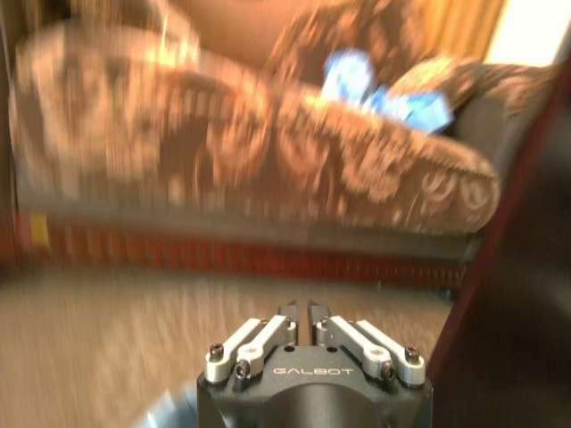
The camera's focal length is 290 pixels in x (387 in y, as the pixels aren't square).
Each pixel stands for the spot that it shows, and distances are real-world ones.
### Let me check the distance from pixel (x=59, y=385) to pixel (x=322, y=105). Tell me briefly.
About 71.1 cm.

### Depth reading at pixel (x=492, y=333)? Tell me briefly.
Its depth is about 53.9 cm.

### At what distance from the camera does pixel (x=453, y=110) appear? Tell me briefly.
It's roughly 109.5 cm from the lens.

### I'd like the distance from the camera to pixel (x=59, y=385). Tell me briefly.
Its depth is about 55.0 cm.

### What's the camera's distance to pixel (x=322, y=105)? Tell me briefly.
Somewhere near 72.5 cm.

